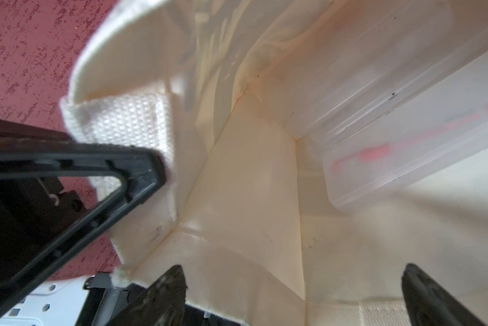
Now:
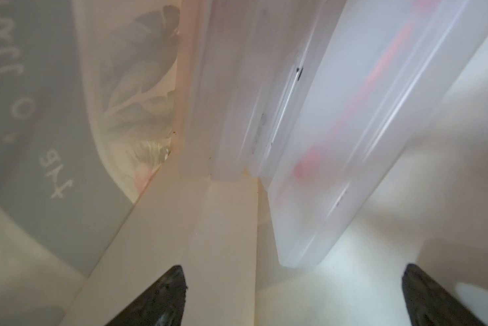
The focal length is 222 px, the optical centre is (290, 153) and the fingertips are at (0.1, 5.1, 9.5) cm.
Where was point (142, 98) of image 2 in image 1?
[276, 44]
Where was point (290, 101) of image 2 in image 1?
[378, 106]
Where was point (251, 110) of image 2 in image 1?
[343, 99]
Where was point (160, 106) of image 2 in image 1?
[273, 54]
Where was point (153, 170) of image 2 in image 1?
[239, 95]
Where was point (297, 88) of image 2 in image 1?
[388, 100]
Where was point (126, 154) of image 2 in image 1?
[241, 75]
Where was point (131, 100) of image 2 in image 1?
[272, 42]
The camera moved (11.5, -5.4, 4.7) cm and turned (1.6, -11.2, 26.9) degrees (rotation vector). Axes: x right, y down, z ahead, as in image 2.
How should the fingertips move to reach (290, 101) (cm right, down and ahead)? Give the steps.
Same point in image 1: (378, 106)
Lens distortion: small
Without the rotation = (378, 106) rotated by (-1.6, 11.2, -26.9) degrees = (397, 60)
Parallax in x = 397 - 290 = 107 px
Pixels from centre = 397 - 290 = 107 px
Depth = (focal length × move right - pixels from centre × move ahead) / parallax = (222 × 11.5 - 107 × 4.7) / 107 = (2553 - 502.9) / 107 = 2050.1 / 107 = 19.2 cm
Right of the camera ≈ 0.1 cm
Down from the camera ≈ -4.2 cm
Offset = (right, down, depth) - fingertips = (0.1, -4.2, 19.2) - (0.1, 5.1, 9.5) = (0.0, -9.3, 9.7) cm
Between the fingers? no
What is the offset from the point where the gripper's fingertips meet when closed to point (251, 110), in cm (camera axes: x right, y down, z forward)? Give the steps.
Same point in image 1: (343, 99)
Lens distortion: small
Without the rotation = (343, 99) rotated by (-1.6, 11.2, -26.9) degrees = (358, 73)
Parallax in x = 358 - 251 = 107 px
Pixels from centre = 358 - 290 = 68 px
Depth = (focal length × move right - pixels from centre × move ahead) / parallax = (222 × 11.5 - 68 × 4.7) / 107 = (2553 - 319.6) / 107 = 2233.4 / 107 = 20.9 cm
Right of the camera ≈ -3.7 cm
Down from the camera ≈ -3.8 cm
Offset = (right, down, depth) - fingertips = (-3.7, -3.8, 20.9) - (0.1, 5.1, 9.5) = (-3.8, -8.9, 11.4) cm
Between the fingers? no
